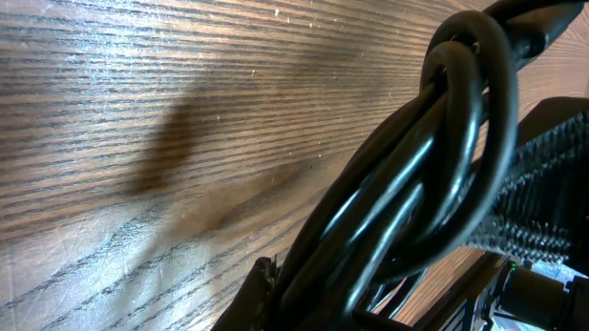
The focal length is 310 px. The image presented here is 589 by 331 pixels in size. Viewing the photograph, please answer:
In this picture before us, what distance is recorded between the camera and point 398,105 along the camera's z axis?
8.14 inches

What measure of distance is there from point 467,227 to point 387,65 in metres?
0.143

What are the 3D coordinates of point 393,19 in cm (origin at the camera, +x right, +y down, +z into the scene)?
(5.9, -8.7, 18.3)

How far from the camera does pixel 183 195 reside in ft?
0.395

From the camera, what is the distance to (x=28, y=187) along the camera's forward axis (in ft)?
0.290

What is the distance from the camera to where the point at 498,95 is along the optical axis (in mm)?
66

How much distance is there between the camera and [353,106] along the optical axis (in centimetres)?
17.6

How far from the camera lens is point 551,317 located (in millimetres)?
352

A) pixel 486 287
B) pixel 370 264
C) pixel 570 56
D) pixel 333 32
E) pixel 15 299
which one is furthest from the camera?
pixel 570 56

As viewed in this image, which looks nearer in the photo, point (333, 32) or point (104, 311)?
point (104, 311)

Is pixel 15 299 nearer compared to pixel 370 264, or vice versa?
pixel 370 264

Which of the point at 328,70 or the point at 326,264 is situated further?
the point at 328,70

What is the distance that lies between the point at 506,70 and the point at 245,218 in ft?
0.368

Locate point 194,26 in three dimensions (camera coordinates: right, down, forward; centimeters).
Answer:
(-3.5, -4.9, 10.9)

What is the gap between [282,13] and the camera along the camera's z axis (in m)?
0.132

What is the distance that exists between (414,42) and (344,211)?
0.179 meters

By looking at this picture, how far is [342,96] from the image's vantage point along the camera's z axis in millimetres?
168

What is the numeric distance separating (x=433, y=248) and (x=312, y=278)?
2.9 centimetres

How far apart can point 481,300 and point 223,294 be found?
0.349m

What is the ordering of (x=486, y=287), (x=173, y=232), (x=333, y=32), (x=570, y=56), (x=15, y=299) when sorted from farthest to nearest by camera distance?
(x=570, y=56) → (x=486, y=287) → (x=333, y=32) → (x=173, y=232) → (x=15, y=299)

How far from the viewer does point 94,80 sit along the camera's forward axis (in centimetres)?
9.3

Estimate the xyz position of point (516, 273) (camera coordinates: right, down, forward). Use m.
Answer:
(0.283, 0.138, 0.391)
